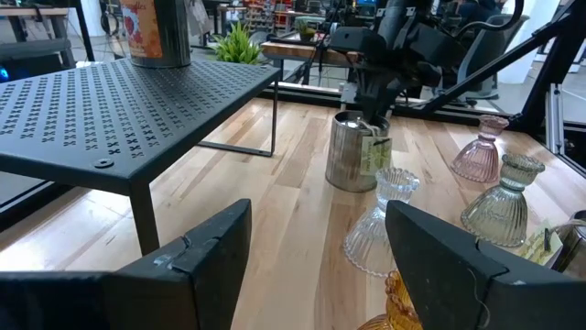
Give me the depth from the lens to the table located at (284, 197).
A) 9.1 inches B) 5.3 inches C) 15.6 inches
C) 15.6 inches

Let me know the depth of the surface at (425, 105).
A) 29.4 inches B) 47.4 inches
A) 29.4 inches

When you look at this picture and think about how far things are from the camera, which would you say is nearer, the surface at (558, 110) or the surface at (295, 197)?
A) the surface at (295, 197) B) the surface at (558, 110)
A) the surface at (295, 197)

